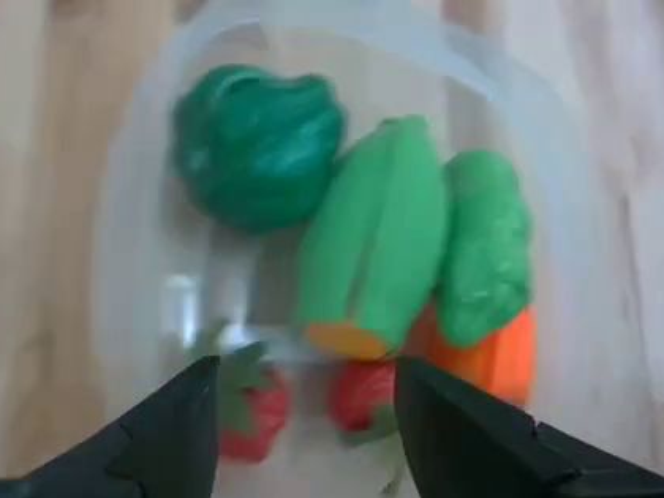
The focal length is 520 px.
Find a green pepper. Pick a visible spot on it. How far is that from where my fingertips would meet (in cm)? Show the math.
Where the fingertips would meet: at (311, 375), depth ≈ 10.9 cm
Green pepper: at (261, 124), depth ≈ 14.5 cm
Ahead = object depth - fingertip depth = 14.5 - 10.9 = 3.6 cm
Right of the fingertips ≈ -1.1 cm
Down from the fingertips ≈ -6.4 cm
Total distance = √(ahead² + right² + down²) = √(3.6² + (-1.1)² + (-6.4)²) = 7.4 cm
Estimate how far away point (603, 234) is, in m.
0.27
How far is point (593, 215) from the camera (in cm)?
27.3
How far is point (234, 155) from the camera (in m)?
0.14
